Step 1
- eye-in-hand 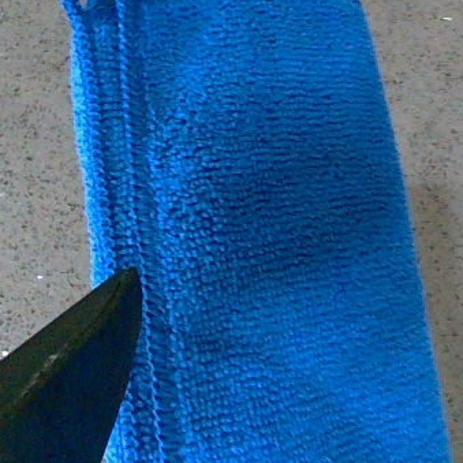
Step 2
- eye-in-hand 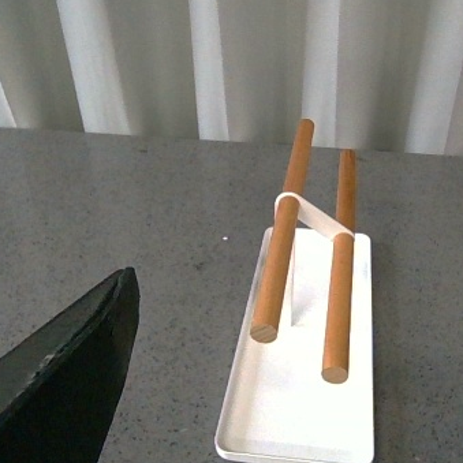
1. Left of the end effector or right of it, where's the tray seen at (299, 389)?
Left.
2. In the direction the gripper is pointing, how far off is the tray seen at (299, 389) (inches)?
7.4 inches.
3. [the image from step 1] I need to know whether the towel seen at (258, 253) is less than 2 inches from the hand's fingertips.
Yes.
